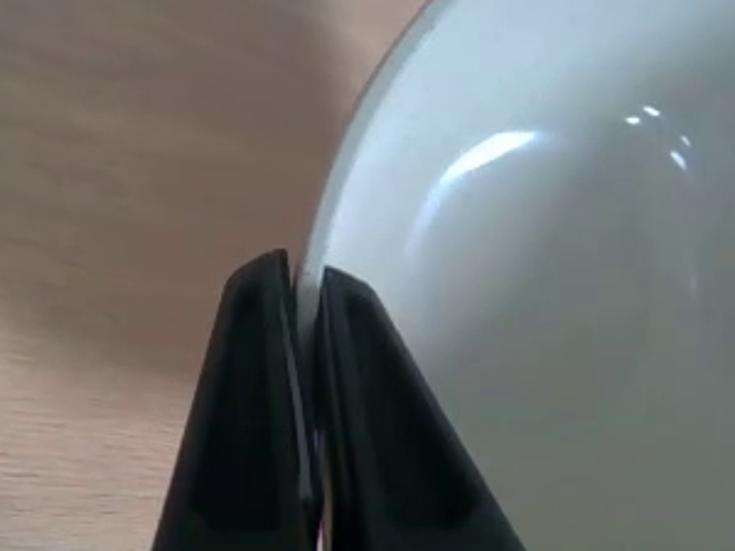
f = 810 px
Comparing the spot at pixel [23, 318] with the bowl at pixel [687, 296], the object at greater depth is the bowl at pixel [687, 296].
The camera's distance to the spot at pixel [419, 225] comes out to 15.2cm.
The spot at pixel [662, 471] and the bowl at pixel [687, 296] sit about 3.5cm from each other.
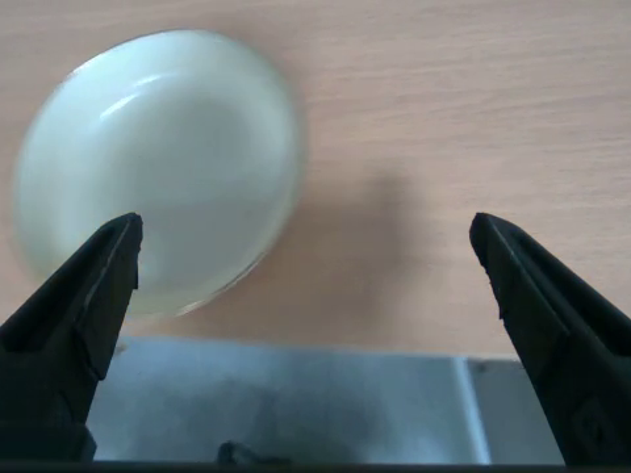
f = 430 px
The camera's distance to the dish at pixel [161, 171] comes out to 23.9cm.
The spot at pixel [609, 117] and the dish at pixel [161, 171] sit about 23.2cm from each other.
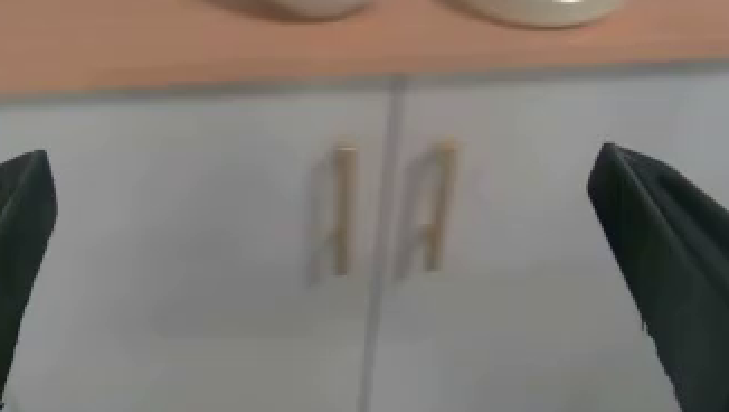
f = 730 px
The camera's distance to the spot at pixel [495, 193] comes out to 61.2cm.
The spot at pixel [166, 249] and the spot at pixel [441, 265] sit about 24.2cm from each other.
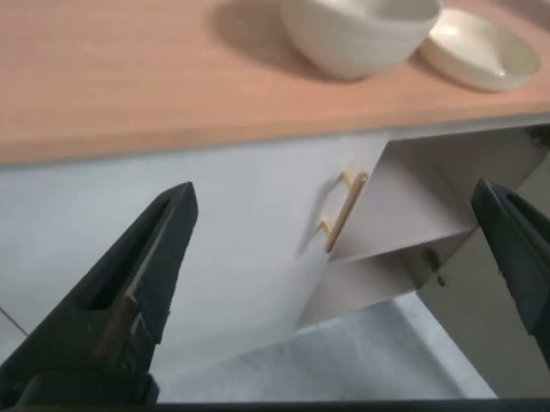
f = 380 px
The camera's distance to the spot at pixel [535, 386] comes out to 69.5cm.
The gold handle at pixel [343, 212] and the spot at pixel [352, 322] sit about 64.1cm from each other.
